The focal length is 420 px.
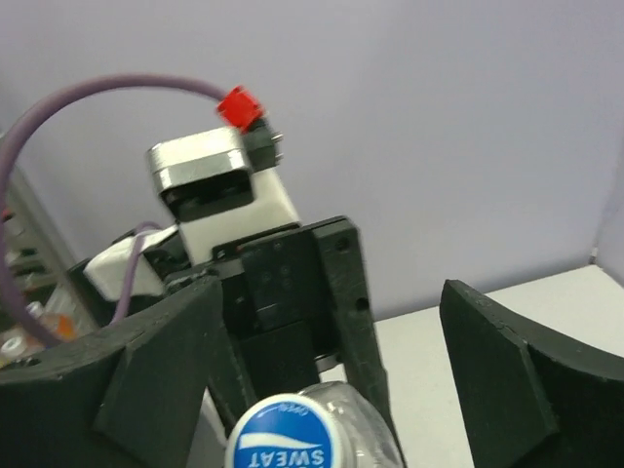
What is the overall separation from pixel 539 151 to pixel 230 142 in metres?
0.743

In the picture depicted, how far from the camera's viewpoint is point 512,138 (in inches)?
29.11

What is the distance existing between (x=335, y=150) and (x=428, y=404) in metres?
0.469

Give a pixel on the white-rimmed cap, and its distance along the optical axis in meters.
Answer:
(292, 441), 0.101 meters

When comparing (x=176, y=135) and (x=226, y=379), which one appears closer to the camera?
(x=226, y=379)

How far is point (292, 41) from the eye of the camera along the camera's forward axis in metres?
0.605

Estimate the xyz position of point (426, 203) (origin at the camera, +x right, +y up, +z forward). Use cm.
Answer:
(21.7, 5.8, 78.7)

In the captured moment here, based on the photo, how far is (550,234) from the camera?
0.875 meters

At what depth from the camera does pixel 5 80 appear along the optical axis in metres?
0.584

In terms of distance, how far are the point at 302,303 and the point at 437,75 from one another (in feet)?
1.827

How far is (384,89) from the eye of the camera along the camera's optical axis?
0.661m

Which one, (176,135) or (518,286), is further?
(518,286)

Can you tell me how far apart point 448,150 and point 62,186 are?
629 mm

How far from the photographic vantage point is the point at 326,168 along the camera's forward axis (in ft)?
2.353

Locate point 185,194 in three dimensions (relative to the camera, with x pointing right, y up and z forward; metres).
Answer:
(-0.057, 0.018, 0.197)

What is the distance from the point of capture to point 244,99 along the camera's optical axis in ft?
0.689

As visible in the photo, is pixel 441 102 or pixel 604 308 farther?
pixel 604 308

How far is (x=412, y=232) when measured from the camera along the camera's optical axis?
2.679 ft
